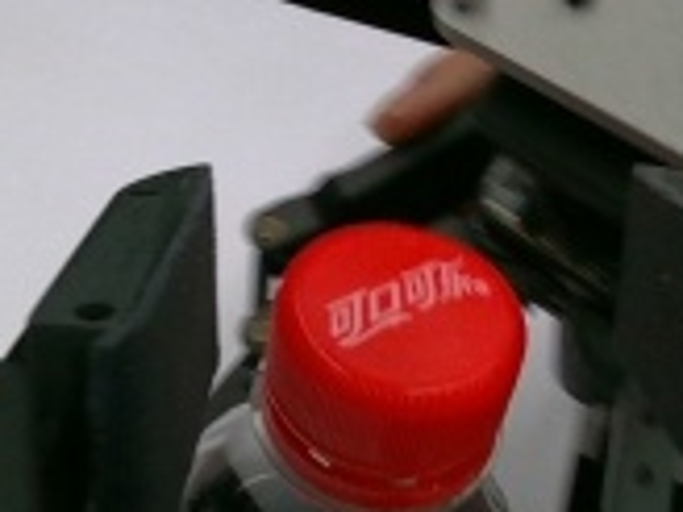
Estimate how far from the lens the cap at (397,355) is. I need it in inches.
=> Approximately 4.1in.
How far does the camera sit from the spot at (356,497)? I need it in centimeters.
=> Approximately 11.1cm.
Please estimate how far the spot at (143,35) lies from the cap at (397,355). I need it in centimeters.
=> Approximately 43.6cm.
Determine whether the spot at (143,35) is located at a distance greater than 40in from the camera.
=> No.
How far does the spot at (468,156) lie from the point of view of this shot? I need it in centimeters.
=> Approximately 18.2cm.
